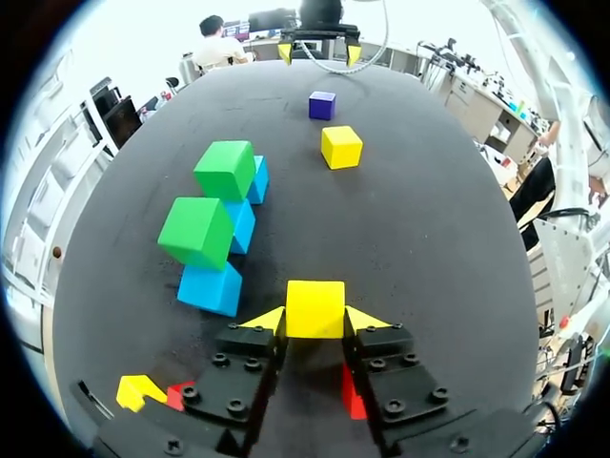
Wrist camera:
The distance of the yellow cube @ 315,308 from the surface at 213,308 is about 2.2 inches.
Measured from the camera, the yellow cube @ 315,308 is 4.0 inches away.
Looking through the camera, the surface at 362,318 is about 3.6 inches away.
